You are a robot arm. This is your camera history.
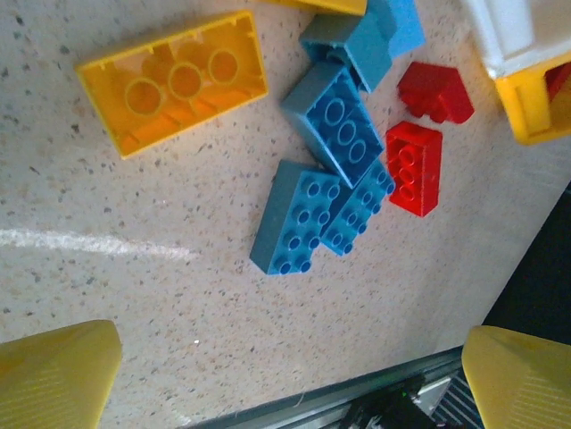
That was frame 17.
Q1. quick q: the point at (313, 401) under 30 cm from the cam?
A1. no

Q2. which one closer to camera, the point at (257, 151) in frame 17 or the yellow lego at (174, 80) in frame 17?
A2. the yellow lego at (174, 80) in frame 17

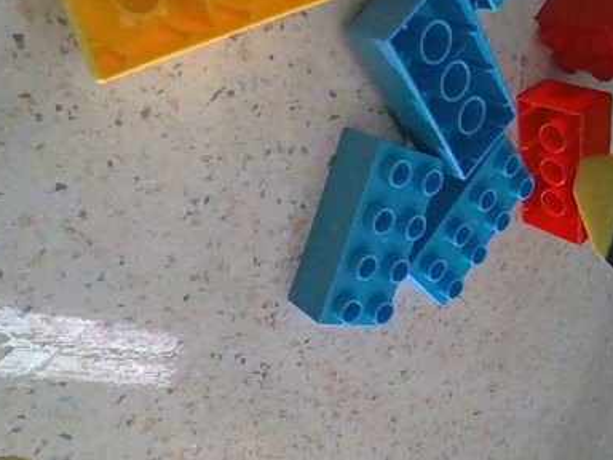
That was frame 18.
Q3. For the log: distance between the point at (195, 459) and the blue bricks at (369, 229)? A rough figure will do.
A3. 10 cm

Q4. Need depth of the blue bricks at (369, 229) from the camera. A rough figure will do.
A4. 20 cm

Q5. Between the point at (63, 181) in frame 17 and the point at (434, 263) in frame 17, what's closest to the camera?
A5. the point at (63, 181) in frame 17

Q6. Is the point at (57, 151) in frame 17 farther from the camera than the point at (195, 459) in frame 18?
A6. no

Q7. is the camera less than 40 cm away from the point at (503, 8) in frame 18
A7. yes

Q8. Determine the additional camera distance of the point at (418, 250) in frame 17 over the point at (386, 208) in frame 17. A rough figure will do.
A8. 7 cm

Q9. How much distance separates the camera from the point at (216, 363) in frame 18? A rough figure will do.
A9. 21 cm

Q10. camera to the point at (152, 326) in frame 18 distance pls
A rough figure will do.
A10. 19 cm

